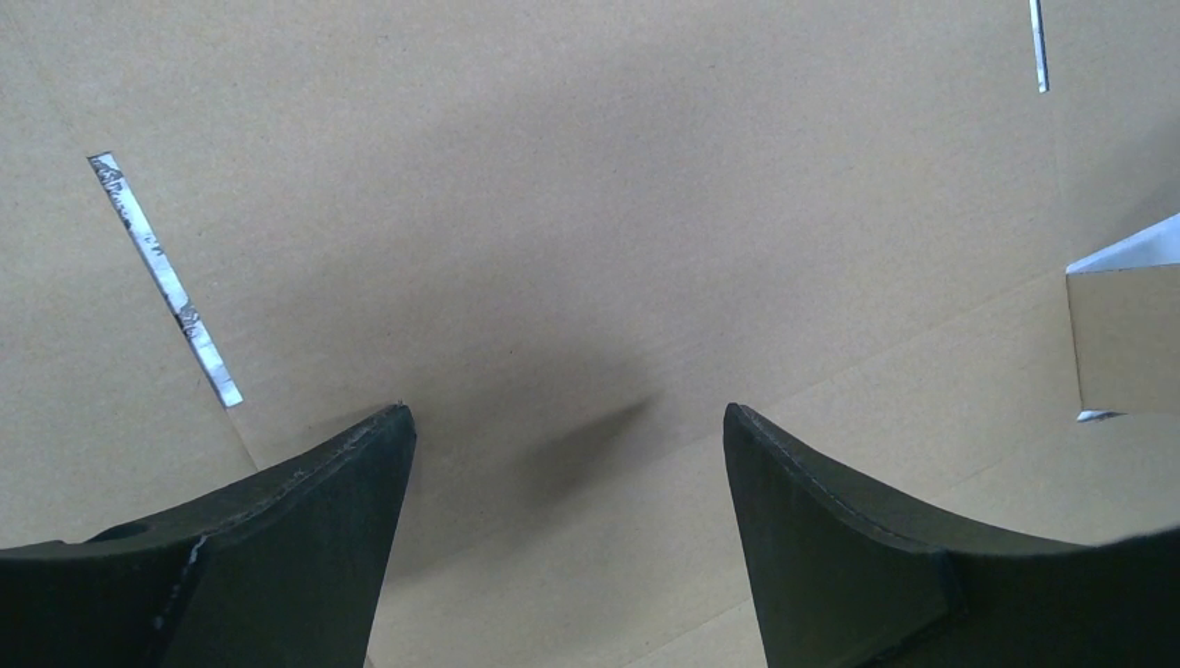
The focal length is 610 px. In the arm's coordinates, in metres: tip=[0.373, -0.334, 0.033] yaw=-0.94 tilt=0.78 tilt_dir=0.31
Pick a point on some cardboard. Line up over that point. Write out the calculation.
Cardboard: at (562, 221)
Spot straight below the gripper: (551, 402)
Offset right in the picture ≈ 0.003 m
Offset up in the picture ≈ 0.048 m
Picture right, in the arm's axes = (cos(yaw), sin(yaw)) = (cos(-0.94), sin(-0.94)) = (0.590, -0.808)
Picture up, in the arm's axes = (-sin(yaw), cos(yaw)) = (0.808, 0.590)
Move = offset right × picture right + offset up × picture up = 0.003 × (0.590, -0.808) + 0.048 × (0.808, 0.590) = (0.041, 0.026) m
Goal = tip + move = (0.373, -0.334) + (0.041, 0.026) = (0.414, -0.308) m
Distance to move = √(0.041² + 0.026²) = 0.049 m
Lined up to begin with (within 0.02 m)? 0.049 ≥ 0.02, so no
